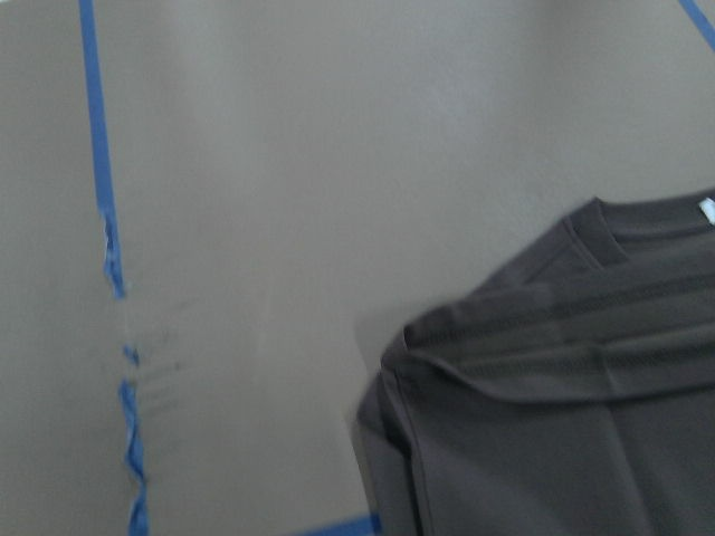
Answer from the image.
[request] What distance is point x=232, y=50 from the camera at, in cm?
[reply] 34.9 centimeters.
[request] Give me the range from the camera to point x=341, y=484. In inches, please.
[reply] 9.7 inches.
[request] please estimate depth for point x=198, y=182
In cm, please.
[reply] 31.1 centimeters.
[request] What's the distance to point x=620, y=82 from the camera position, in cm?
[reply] 32.9 centimeters.
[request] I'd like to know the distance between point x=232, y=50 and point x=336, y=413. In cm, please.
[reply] 24.8 centimeters.
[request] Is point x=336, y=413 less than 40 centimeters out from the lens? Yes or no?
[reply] Yes.
